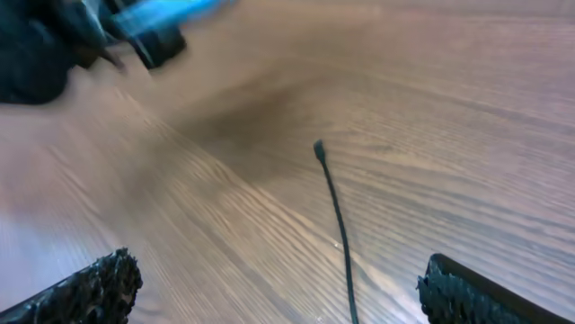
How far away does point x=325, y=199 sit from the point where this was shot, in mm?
313 mm

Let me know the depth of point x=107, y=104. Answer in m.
0.641 m

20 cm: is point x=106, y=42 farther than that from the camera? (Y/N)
Y

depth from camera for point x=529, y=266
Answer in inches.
8.6 in

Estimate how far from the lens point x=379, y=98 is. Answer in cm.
37.0 cm

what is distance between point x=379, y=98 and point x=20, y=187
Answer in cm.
68.1 cm

